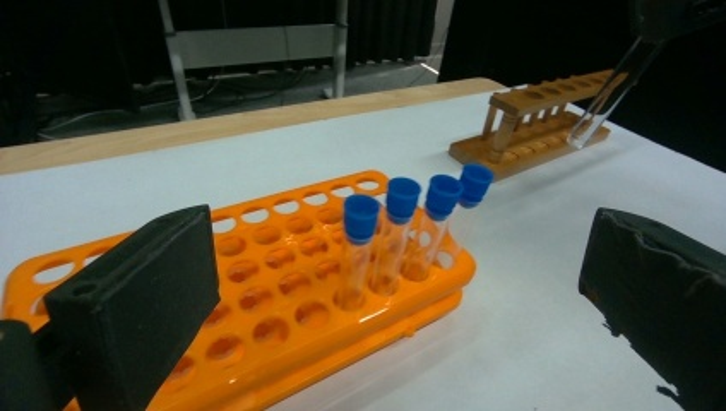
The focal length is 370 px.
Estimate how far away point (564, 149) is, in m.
0.453
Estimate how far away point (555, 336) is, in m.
0.255
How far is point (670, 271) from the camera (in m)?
0.064
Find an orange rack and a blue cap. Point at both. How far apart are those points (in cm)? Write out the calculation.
Orange rack: pixel (278, 338), depth ≈ 18.8 cm
Blue cap: pixel (404, 189), depth ≈ 17.6 cm
Difference in the image plane ≈ 9.7 cm
Depth difference = 18.8 − 17.6 = 1.2 cm
Total distance = √(difference in the image plane² + depth difference²) = √(9.7² + 1.2²) = 9.8 cm
